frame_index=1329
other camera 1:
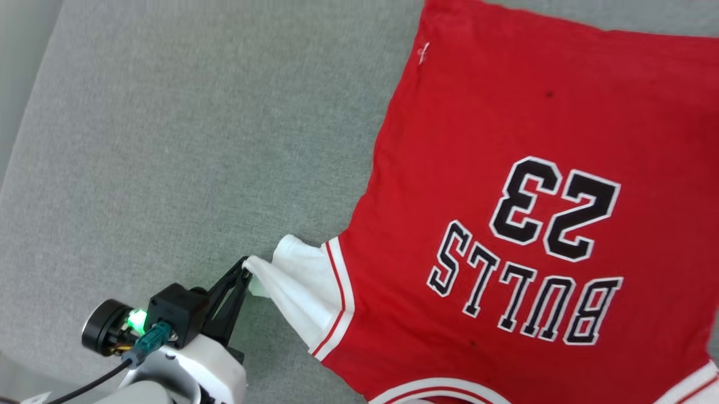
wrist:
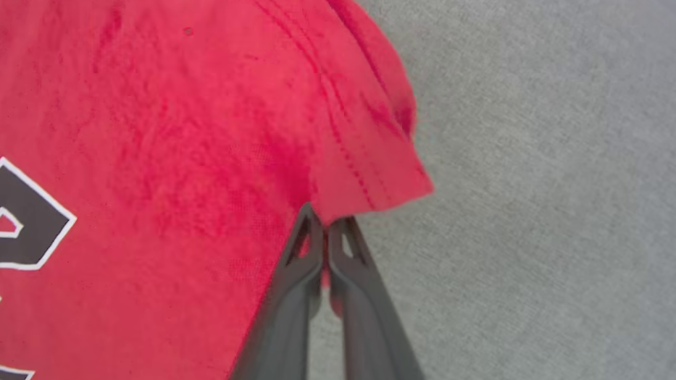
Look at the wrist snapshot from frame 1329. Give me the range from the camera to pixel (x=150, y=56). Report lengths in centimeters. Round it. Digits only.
16
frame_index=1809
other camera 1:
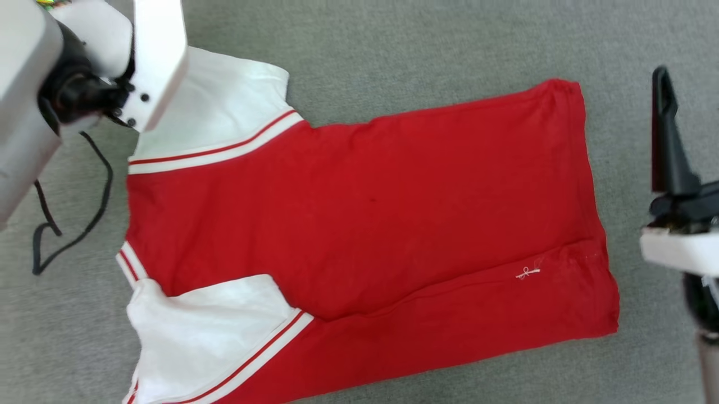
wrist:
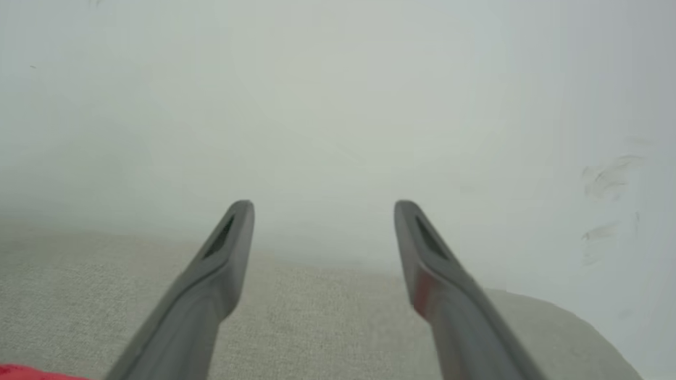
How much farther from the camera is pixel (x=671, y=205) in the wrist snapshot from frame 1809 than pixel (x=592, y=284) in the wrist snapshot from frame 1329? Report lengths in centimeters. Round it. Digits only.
33
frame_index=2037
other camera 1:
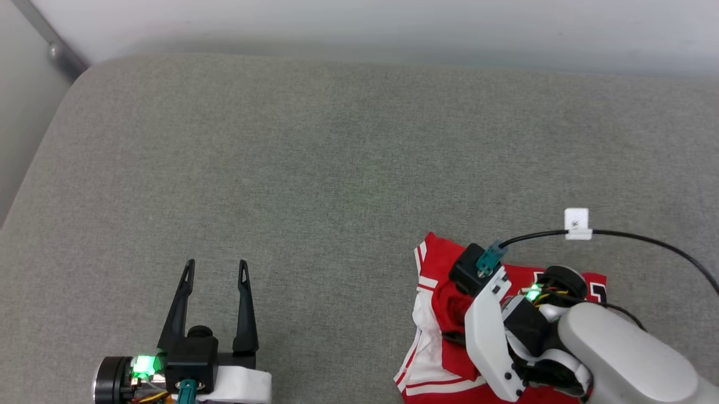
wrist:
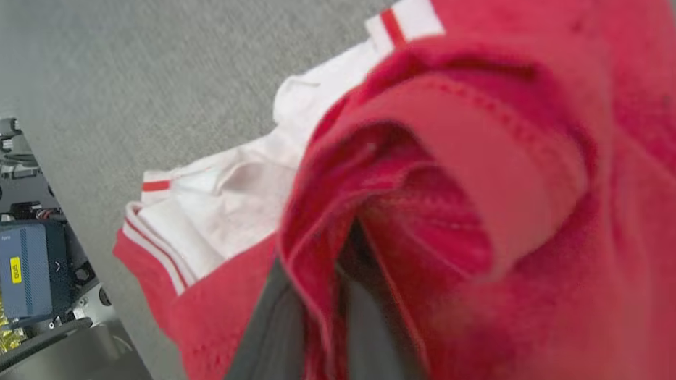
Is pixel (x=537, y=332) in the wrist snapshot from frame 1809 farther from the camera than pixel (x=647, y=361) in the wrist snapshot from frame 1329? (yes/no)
yes
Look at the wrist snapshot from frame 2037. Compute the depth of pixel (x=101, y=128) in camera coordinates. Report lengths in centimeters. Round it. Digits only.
14
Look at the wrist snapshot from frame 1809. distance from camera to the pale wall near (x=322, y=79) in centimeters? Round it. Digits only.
47
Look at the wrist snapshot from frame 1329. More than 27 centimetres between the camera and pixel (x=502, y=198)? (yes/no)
no
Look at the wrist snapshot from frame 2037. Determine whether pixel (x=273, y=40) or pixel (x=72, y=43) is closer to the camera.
pixel (x=273, y=40)
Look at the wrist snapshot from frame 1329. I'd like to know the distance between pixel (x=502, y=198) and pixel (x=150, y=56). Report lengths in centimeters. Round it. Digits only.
18
